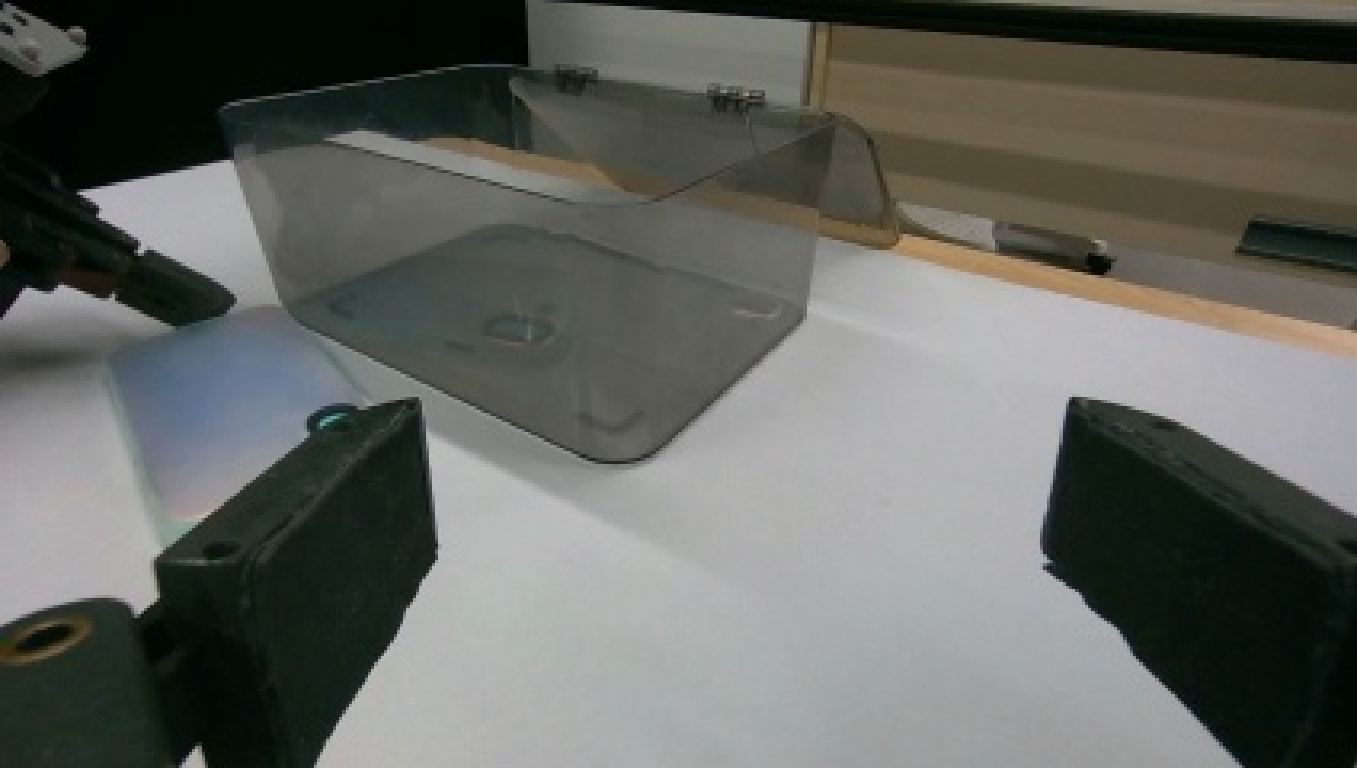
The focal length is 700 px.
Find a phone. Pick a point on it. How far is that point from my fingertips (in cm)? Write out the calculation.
Where the fingertips would meet: at (731, 437), depth ≈ 11.2 cm
Phone: at (225, 411), depth ≈ 27.5 cm
Forward = object depth − fingertip depth = 27.5 − 11.2 = 16.3 cm
Right of the fingertips ≈ -18.8 cm
Down from the fingertips ≈ 0.2 cm
Straight-line distance = √(forward² + right² + down²) = √(16.3² + (-18.8)² + 0.2²) = 24.9 cm
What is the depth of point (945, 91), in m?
1.279
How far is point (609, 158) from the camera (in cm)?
39.1
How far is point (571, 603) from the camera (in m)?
0.200
